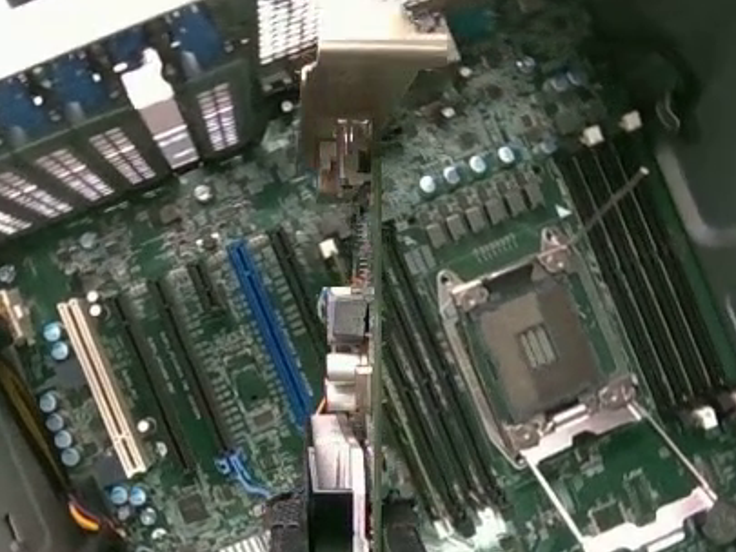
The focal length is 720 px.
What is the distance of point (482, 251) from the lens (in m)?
0.354

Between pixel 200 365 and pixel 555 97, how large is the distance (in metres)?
0.217

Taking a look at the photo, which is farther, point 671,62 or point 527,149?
point 527,149

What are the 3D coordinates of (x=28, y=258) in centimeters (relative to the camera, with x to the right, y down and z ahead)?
(-16.1, -0.8, 32.6)

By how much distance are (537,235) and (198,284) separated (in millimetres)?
165

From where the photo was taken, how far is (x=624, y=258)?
1.182 ft

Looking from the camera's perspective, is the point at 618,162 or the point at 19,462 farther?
the point at 618,162

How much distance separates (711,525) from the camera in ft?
1.161

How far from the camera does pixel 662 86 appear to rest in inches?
13.63

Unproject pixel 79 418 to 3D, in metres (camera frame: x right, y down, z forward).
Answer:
(-0.136, 0.067, 0.322)

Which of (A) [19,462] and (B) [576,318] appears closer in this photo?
(A) [19,462]

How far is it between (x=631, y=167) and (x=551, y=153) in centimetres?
4.0

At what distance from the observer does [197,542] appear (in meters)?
0.325

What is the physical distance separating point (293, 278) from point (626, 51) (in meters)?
0.193

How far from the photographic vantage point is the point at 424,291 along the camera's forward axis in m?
0.350

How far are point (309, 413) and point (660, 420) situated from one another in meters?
0.172

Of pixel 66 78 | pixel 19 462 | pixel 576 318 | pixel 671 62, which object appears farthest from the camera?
pixel 576 318

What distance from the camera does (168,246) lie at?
1.100ft

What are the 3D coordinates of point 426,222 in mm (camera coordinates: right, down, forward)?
(27, -25, 352)

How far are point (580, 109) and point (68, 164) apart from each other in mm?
244

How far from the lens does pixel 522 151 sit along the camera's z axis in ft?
1.184

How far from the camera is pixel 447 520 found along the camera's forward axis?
339 millimetres

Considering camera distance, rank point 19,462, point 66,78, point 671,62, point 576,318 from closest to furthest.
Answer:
point 66,78
point 19,462
point 671,62
point 576,318
